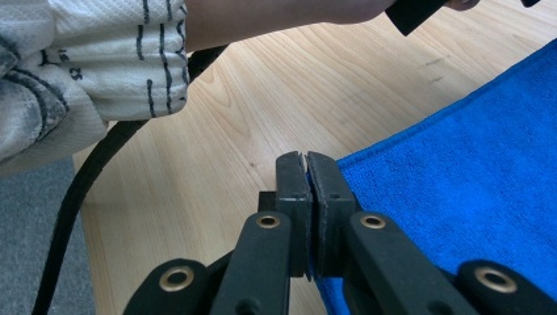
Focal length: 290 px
Now find how far the spot at column 481, row 226 is from the spot at column 209, row 43. I need it in cm.
Answer:
17.9cm.
How far away from the viewer does the spot at column 174, row 187 sit in cm?
Answer:
20.0cm.
Tell me if the spot at column 234, row 138 is beyond 49cm from the camera.
Answer:
No.
Compare the spot at column 262, row 273 with the spot at column 535, row 236: which one is closer to the camera?
Answer:
The spot at column 262, row 273.
Next, the distance between the spot at column 535, row 236 and the spot at column 174, row 187. I need it in cm.
Answer:
22.2cm.
Which one's nearer, the spot at column 209, row 43 or the spot at column 269, row 281?
Answer:
The spot at column 269, row 281.
Let me know the depth of the spot at column 481, row 226. I need it in cm.
Answer:
16.4cm.
Estimate the true distance between the spot at column 262, row 273 and the spot at column 234, row 138. I need it in cm.
Answer:
17.8cm.
